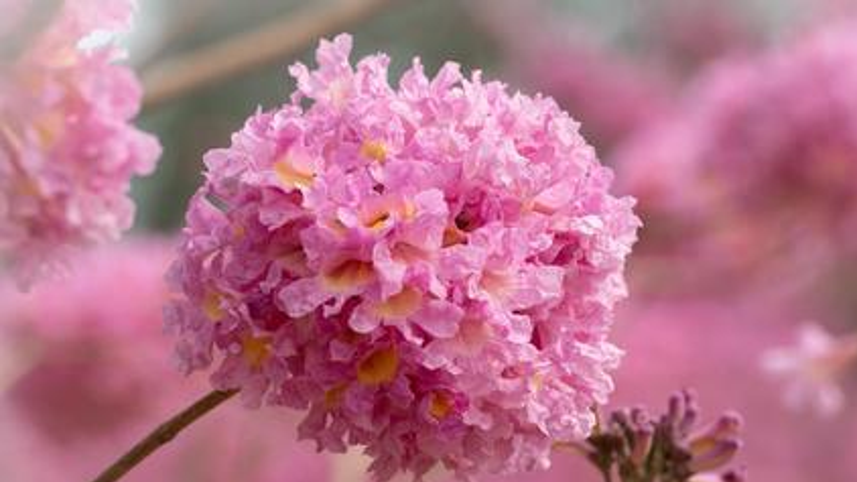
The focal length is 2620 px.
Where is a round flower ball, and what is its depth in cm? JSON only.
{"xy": [407, 267], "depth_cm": 99.8}
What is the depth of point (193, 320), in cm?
103.5
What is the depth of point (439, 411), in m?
1.02
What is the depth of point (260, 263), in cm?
101.2
